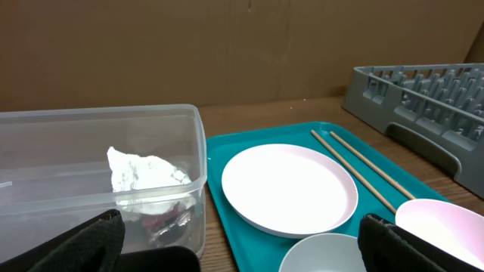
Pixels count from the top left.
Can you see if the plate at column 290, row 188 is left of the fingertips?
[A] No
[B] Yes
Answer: A
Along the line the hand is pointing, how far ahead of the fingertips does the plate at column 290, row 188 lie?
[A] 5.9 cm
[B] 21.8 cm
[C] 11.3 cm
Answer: B
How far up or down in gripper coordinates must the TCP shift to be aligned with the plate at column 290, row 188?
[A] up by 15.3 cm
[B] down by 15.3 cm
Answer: B
